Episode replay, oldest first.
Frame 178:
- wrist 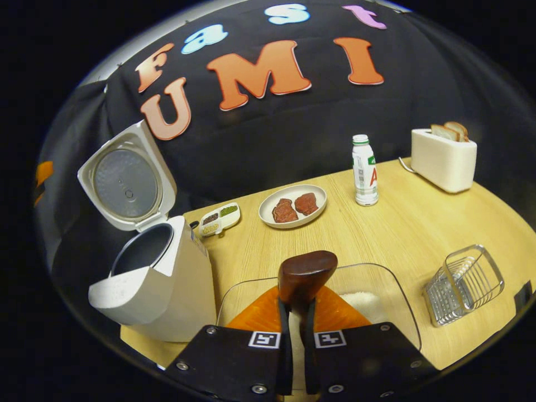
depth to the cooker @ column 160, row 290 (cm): 17.8
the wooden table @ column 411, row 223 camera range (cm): 29.9
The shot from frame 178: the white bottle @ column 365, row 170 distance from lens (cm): 37.1
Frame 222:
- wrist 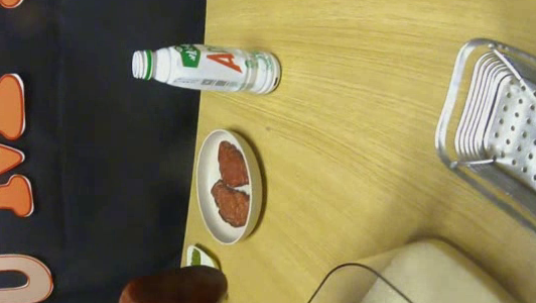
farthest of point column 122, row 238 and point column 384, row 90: point column 122, row 238
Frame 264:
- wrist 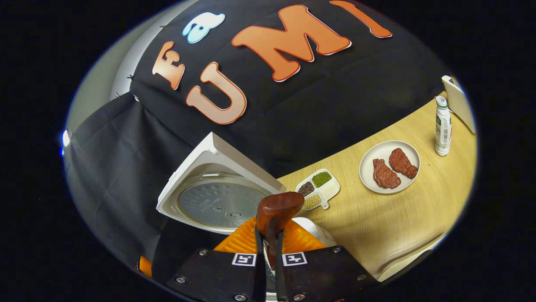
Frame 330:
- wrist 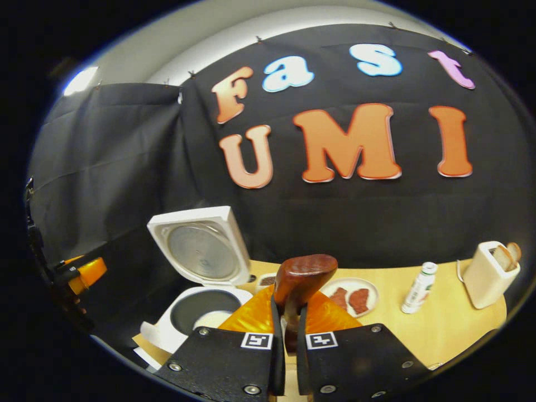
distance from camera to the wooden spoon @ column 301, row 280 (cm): 8.1
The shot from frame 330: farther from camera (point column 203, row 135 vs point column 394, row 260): point column 203, row 135
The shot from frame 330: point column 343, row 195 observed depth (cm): 65.1
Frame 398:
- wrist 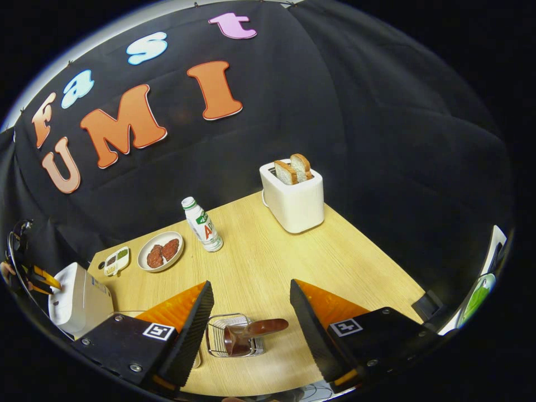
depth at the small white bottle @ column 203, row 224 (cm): 46.8
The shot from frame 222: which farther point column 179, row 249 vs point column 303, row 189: point column 179, row 249
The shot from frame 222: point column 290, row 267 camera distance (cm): 44.5
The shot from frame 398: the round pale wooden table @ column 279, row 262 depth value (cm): 43.2
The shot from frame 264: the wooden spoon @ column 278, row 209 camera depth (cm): 8.4
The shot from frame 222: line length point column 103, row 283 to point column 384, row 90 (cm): 91.1
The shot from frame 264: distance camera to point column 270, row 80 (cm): 48.2
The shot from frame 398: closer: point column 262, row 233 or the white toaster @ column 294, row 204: white toaster @ column 294, row 204
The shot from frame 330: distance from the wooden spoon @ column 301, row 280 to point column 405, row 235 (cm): 71.5
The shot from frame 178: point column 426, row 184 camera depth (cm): 38.6
